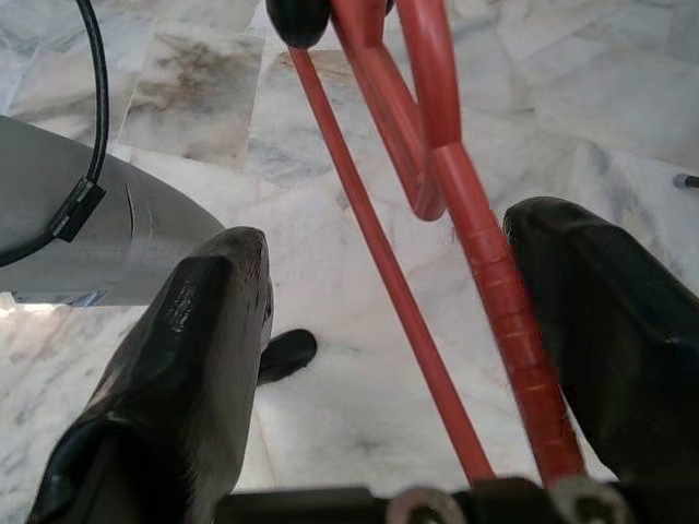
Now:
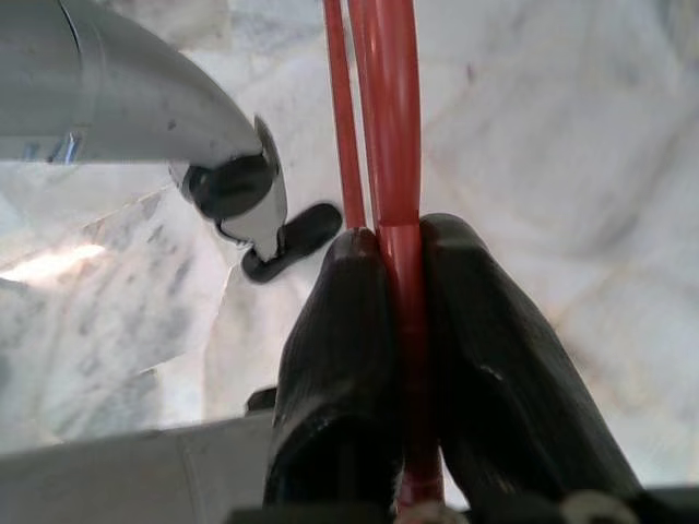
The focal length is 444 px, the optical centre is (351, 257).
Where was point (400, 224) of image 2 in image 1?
moved
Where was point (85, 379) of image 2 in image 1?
[2, 477]
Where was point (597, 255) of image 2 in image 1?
hidden
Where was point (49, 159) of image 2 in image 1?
[73, 303]
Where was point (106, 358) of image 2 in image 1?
[35, 455]
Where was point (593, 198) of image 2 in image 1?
hidden
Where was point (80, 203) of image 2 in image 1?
hidden
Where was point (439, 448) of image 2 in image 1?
on the gripper
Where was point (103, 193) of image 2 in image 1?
hidden
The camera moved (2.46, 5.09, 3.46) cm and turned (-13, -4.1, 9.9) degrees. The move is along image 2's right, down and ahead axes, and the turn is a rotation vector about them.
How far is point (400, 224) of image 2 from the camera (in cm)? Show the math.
Match in image 1: it moved, so can't triangulate
Depth: about 7.4 cm
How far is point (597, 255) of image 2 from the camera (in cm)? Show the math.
Match in image 1: hidden, so can't triangulate
Depth: about 65.9 cm
